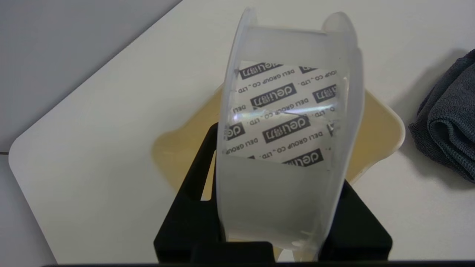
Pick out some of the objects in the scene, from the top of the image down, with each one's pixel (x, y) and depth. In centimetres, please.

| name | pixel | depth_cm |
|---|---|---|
| dark gray cloth | [443, 129] | 19.2 |
| beige plastic tray | [381, 132] | 13.0 |

